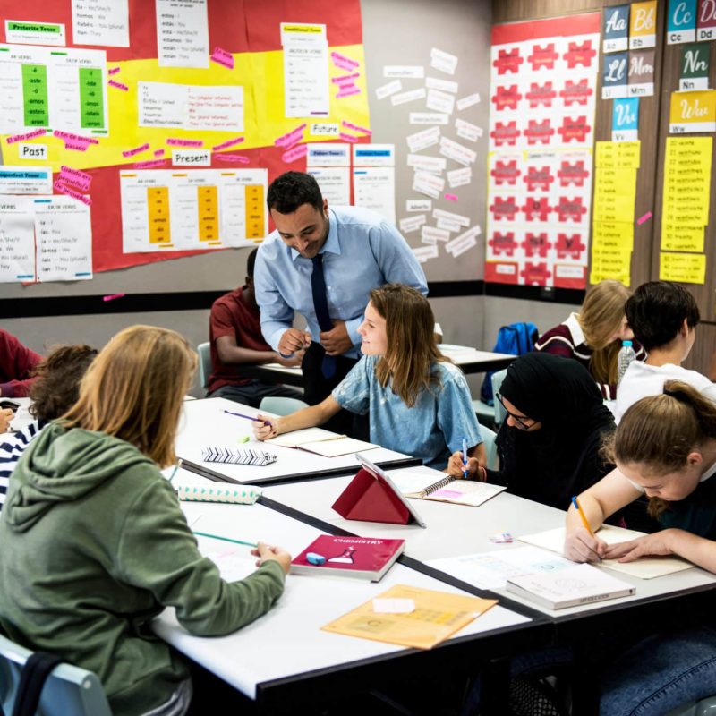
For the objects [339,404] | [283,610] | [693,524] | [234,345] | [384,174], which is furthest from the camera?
[384,174]

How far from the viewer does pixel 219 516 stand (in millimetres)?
2439

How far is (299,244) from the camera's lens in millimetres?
3615

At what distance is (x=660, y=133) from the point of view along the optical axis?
5.14 meters

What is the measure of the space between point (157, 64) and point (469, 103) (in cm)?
203

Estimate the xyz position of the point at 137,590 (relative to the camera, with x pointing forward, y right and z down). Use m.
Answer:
(1.73, -0.38, 0.41)

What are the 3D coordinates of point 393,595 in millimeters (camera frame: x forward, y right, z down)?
(1908, 68, 458)

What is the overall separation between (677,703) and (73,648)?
3.82 ft

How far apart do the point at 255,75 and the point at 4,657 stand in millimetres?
4337

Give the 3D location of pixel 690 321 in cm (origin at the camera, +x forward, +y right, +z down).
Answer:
(336, 113, -12)

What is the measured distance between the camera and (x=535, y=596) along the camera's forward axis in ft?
6.15

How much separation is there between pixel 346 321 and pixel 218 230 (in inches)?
71.0

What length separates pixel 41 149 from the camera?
16.0ft

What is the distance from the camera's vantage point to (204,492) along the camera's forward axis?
2.57 metres

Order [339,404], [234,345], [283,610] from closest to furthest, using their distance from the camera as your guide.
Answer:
[283,610]
[339,404]
[234,345]

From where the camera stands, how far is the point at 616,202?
215 inches

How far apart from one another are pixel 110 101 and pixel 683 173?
294cm

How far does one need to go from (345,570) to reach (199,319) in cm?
354

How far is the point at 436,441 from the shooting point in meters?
3.23

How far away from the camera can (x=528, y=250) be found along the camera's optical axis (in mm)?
6074

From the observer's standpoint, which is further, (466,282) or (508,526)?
(466,282)

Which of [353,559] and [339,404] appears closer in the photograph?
[353,559]

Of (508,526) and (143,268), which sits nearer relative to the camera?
(508,526)
